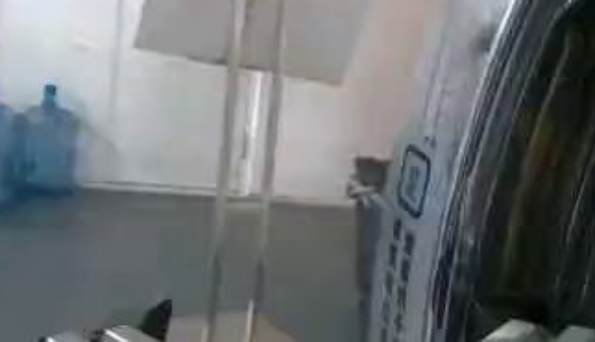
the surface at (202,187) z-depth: 360.3cm.
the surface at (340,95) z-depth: 363.2cm.
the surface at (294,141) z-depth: 361.7cm.
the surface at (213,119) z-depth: 357.5cm.
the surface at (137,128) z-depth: 348.7cm.
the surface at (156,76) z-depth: 347.6cm.
